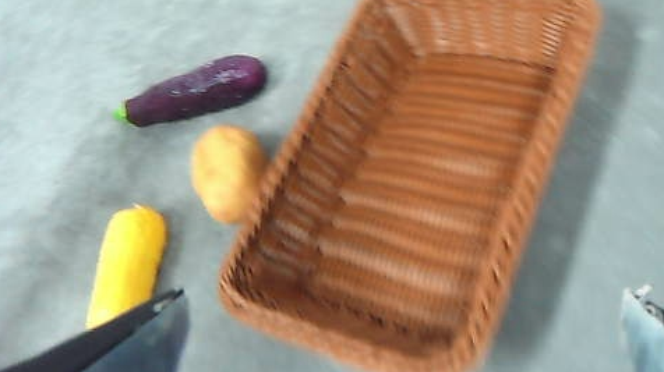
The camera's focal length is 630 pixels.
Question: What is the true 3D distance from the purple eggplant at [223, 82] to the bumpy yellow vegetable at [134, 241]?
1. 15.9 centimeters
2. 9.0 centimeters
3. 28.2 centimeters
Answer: 1

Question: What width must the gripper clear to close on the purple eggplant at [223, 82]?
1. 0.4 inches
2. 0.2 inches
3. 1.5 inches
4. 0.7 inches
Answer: 3

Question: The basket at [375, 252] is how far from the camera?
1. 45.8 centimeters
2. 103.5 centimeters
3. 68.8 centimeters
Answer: 1

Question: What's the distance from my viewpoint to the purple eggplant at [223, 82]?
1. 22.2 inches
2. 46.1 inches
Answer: 1

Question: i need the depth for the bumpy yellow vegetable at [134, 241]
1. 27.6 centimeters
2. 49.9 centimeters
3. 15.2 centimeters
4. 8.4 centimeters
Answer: 2

